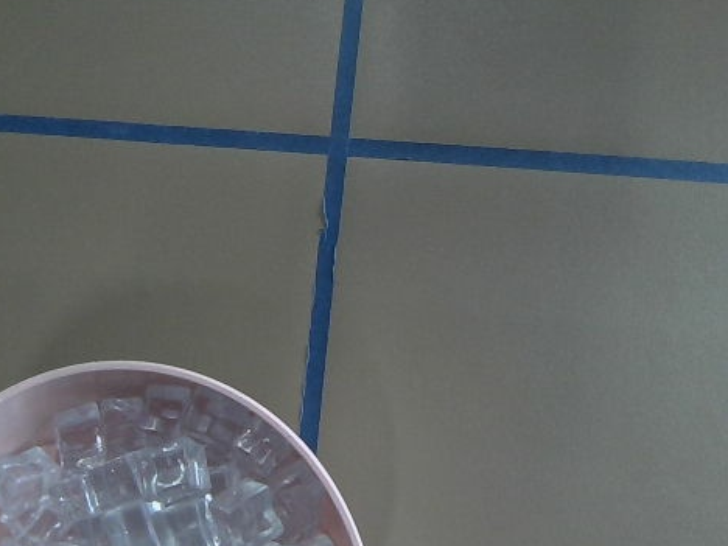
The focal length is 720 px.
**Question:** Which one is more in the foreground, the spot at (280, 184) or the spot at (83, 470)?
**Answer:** The spot at (83, 470)

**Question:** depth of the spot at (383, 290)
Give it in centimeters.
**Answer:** 37.6 centimeters

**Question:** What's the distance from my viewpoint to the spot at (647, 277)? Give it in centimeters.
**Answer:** 37.0 centimeters

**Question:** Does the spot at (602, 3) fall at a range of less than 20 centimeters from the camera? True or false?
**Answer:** False

